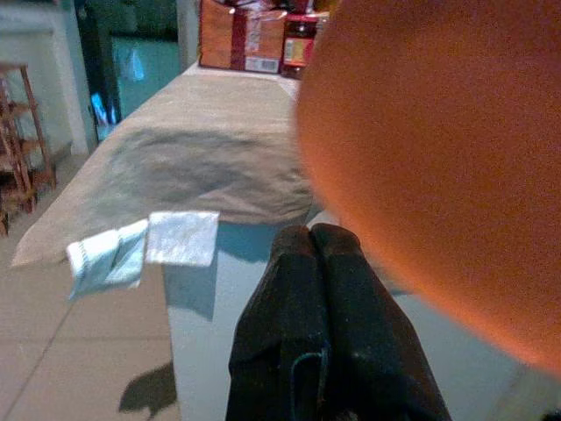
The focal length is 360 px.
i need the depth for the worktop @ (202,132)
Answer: 0.317m
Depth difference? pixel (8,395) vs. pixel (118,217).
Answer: 0.535m
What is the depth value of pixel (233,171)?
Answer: 0.336m
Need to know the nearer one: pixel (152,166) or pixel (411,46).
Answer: pixel (411,46)
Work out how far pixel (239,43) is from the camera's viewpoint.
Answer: 0.685m
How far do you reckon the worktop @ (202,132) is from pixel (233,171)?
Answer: 0.046m
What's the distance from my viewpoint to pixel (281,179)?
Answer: 0.343m
